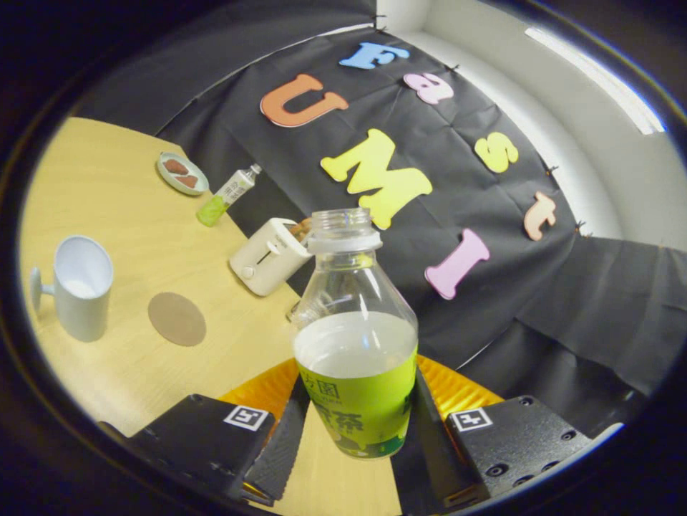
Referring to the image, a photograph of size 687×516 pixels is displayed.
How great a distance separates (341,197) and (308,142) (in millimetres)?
266

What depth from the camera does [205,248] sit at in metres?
0.504

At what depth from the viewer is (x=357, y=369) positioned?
89 millimetres

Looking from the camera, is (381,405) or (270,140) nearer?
(381,405)

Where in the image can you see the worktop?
[136,236]

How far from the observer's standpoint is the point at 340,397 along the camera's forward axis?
9.2 cm

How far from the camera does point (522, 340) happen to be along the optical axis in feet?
2.199

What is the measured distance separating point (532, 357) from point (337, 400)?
92.7cm

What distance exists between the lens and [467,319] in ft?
2.640

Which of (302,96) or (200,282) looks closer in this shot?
(200,282)

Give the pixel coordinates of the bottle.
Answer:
(356, 337)

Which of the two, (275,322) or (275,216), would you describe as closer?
(275,322)

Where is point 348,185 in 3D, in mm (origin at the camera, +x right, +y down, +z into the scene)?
(15, -287, 759)

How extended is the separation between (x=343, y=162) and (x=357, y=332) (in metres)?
0.775

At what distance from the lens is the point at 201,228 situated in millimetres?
544

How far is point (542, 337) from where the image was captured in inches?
23.58

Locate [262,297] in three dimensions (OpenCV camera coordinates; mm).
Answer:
(-213, 117, 572)

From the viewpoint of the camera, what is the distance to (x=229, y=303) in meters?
0.442

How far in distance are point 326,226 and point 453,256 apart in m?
0.790
